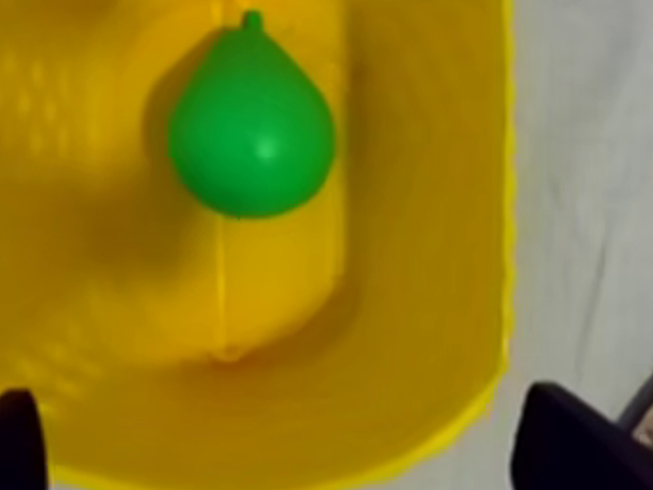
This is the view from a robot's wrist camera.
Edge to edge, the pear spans 2.5 inches.
